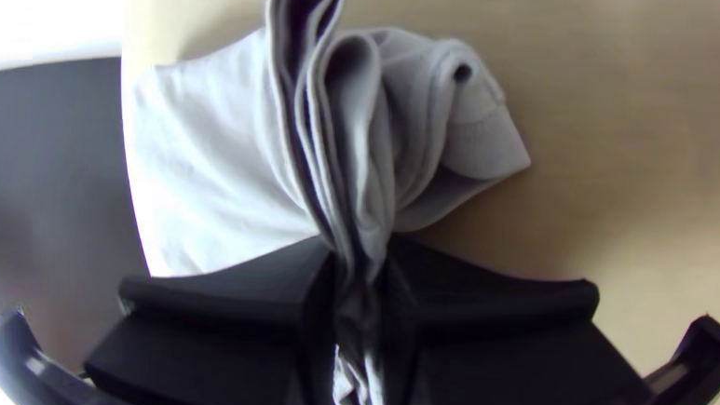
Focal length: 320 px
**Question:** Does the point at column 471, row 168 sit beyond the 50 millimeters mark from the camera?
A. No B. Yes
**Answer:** B.

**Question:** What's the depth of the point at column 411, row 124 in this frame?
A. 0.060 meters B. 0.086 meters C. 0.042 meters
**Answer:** B.

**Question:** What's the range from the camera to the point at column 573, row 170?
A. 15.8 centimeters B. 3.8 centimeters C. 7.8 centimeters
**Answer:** C.

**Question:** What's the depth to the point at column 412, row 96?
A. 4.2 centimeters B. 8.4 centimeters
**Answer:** B.

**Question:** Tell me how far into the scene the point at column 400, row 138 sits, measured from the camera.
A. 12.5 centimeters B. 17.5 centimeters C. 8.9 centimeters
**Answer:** C.

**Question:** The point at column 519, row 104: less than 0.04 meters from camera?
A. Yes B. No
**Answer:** B.

